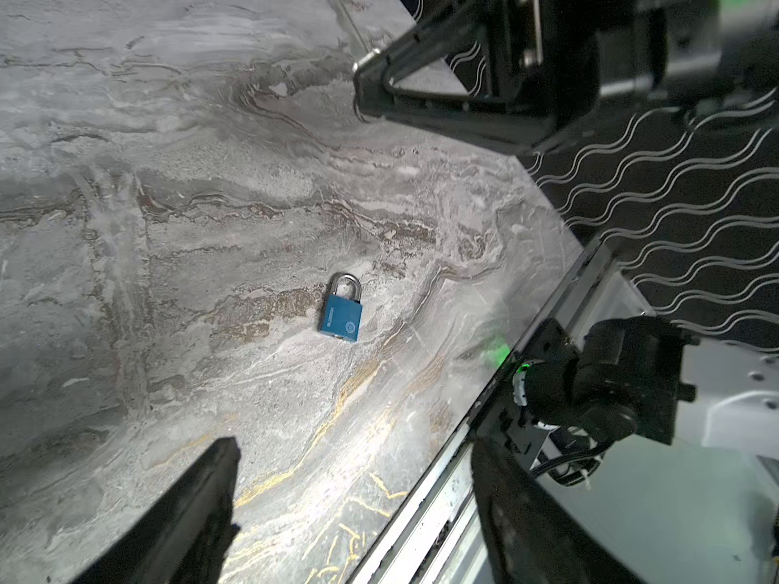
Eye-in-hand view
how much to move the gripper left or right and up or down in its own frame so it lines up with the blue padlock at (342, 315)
1.1 cm to the left; 8.5 cm down
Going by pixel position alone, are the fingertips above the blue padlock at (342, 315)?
No
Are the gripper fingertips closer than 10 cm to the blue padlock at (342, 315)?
No
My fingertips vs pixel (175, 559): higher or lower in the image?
Higher
